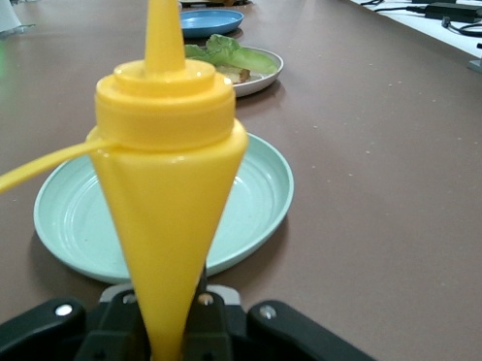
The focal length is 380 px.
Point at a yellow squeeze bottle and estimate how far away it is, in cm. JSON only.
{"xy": [164, 105], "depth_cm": 8.8}
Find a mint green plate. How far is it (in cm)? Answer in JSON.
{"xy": [73, 223], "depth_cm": 27.7}
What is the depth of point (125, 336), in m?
0.094
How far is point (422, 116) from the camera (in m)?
0.420
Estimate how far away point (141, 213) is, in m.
0.095
